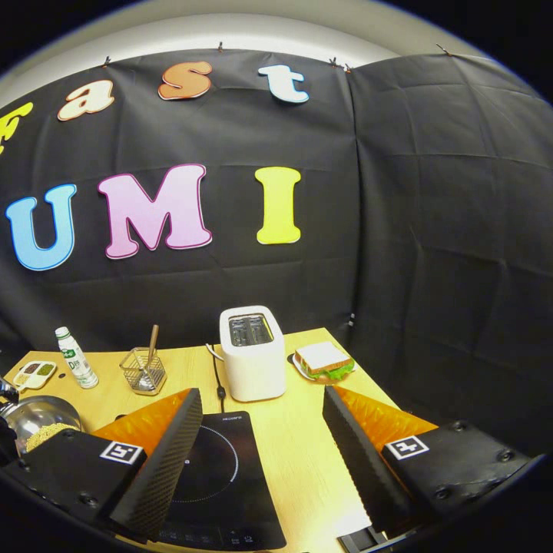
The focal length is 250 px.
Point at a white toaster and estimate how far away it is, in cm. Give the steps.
Position in the image: (253, 342)
Opposite edges: (223, 357), (284, 349)
Apparent span = sqrt((284 - 223)**2 + (357 - 349)**2) = 62 px
True span ~ 11.8 cm
Distance from the camera = focal length * true span / apparent span = 250 * 11.8 / 62 = 47.6 cm
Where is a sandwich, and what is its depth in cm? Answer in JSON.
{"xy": [324, 362], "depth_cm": 53.0}
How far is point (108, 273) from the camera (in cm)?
75.0
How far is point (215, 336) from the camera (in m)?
0.918
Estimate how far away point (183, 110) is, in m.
0.664
